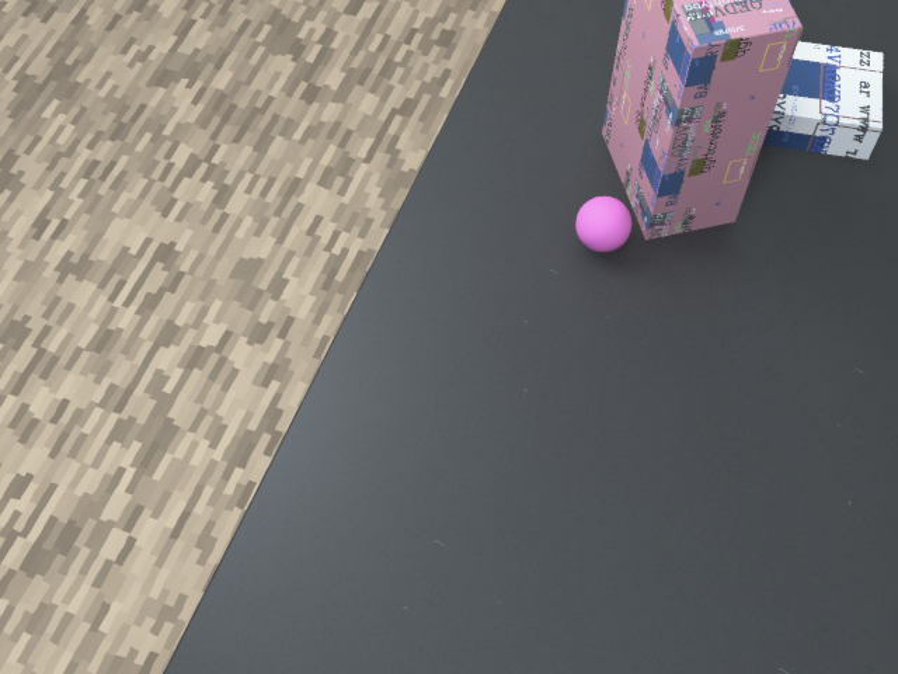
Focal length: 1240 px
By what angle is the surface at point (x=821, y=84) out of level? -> approximately 0°
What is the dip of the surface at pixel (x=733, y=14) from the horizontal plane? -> approximately 0°
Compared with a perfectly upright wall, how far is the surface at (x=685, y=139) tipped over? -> approximately 0°
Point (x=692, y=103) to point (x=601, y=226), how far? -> approximately 13.0 centimeters
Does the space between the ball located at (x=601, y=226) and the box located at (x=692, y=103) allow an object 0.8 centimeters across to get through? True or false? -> true
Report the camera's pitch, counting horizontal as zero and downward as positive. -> approximately 59°
